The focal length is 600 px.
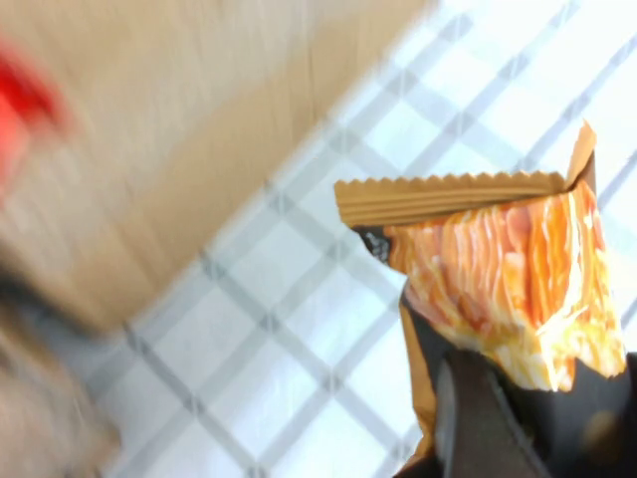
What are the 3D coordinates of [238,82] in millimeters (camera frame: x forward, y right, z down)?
(253, -32, -69)

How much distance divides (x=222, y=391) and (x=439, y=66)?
23.0 cm

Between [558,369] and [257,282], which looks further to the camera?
[257,282]

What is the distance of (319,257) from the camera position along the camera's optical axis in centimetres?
31.9

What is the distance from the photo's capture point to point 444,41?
1.232 feet

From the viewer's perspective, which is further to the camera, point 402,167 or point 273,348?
point 402,167

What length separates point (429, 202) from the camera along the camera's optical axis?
109 mm

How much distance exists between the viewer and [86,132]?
203 mm

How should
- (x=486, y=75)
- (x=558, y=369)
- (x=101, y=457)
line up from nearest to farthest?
(x=558, y=369)
(x=101, y=457)
(x=486, y=75)

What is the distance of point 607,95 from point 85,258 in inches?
11.67

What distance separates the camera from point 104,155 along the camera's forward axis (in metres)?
0.217

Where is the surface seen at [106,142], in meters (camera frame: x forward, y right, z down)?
(0.214, -0.074, -0.037)

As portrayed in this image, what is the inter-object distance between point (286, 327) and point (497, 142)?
0.159m

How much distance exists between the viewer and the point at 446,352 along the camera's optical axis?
0.363 ft

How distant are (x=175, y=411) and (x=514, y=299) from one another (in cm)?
22.7

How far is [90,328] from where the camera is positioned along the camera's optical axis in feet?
0.958

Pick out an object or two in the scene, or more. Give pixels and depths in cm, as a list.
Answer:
- orange packet (498,274): 9.9 cm
- blurred brown box wall (150,130): 22.8 cm

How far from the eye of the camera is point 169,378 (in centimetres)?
29.6
